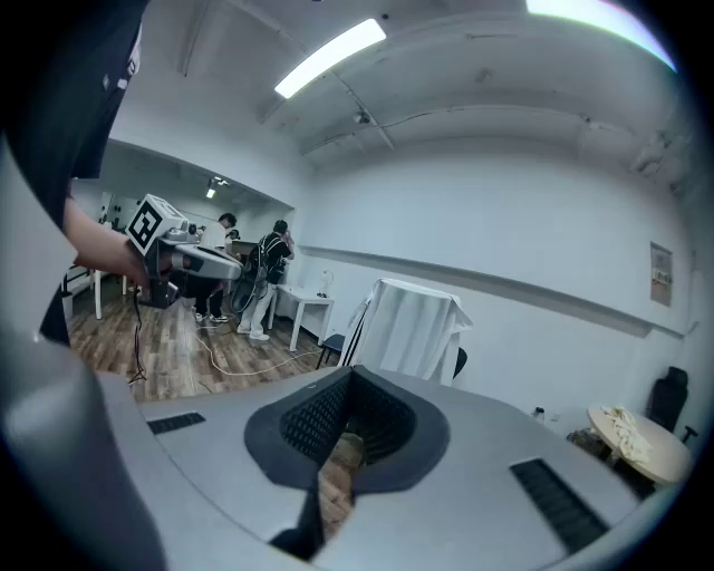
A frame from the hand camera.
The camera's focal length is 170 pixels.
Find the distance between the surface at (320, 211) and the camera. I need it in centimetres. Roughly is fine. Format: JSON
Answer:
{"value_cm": 275}
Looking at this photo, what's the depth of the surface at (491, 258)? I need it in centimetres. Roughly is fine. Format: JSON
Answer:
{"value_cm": 128}
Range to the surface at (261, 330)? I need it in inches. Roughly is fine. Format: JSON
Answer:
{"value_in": 88}
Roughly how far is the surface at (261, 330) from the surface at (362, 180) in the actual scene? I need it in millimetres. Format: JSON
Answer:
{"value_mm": 2664}
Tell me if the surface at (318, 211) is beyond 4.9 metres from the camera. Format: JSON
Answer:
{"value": false}
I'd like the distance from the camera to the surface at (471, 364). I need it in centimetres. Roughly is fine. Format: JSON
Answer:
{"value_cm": 133}
